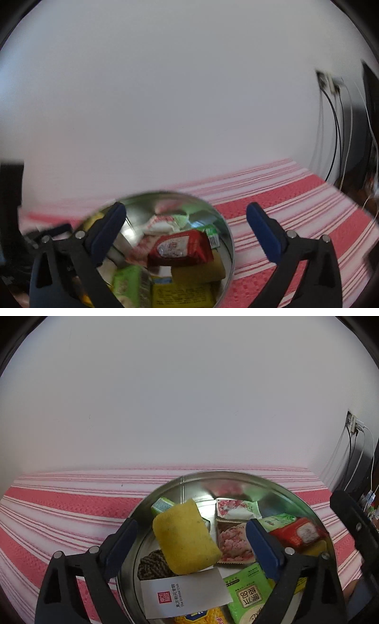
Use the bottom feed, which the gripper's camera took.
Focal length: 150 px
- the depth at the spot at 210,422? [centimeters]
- approx. 30.5 centimeters
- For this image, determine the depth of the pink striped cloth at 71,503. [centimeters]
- approx. 22.8 centimeters
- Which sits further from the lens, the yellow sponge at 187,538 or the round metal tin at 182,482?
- the round metal tin
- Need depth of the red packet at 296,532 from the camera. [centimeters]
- approx. 12.6 centimeters
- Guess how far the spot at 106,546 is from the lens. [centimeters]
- approx. 7.2 centimeters
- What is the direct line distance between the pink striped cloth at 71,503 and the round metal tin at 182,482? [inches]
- approx. 9.4 inches
